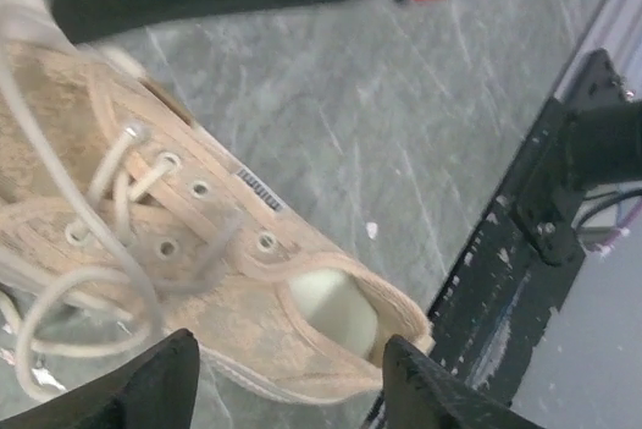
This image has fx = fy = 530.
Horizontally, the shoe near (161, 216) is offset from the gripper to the left.
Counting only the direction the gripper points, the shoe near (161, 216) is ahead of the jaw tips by 6.1 cm.
